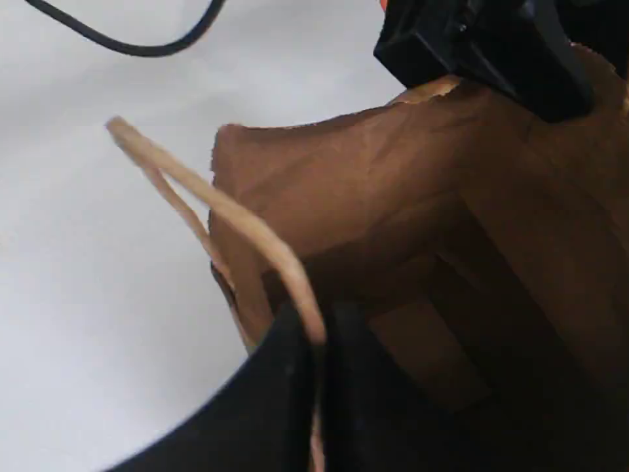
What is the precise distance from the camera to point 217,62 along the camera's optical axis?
24.81 inches

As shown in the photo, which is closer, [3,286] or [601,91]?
[601,91]

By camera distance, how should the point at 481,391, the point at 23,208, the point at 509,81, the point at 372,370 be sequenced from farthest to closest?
the point at 23,208
the point at 481,391
the point at 509,81
the point at 372,370

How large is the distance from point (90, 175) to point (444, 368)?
35.8cm

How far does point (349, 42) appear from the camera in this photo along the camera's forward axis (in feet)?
2.104

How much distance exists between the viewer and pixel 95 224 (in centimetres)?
52.5

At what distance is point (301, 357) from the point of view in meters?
0.095

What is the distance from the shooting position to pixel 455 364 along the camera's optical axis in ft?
1.388

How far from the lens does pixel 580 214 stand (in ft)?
0.969

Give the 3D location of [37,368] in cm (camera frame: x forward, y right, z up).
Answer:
(45.8, -20.8, -9.9)

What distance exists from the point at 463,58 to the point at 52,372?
374 millimetres

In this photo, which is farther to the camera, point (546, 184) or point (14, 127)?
point (14, 127)

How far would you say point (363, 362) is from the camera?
3.58 inches

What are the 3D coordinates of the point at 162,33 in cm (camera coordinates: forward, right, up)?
(65.7, -16.9, 22.5)

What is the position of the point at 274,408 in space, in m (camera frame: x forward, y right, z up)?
(0.077, -0.005, -0.022)

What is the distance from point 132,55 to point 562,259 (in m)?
0.505

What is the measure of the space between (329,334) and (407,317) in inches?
13.54

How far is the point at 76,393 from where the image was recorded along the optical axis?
1.466 feet

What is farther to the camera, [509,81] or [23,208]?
[23,208]

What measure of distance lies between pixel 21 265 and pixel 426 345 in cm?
33.7

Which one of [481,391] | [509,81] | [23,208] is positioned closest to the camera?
[509,81]

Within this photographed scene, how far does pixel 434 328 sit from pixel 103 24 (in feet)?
1.650

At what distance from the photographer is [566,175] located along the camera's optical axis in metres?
0.295
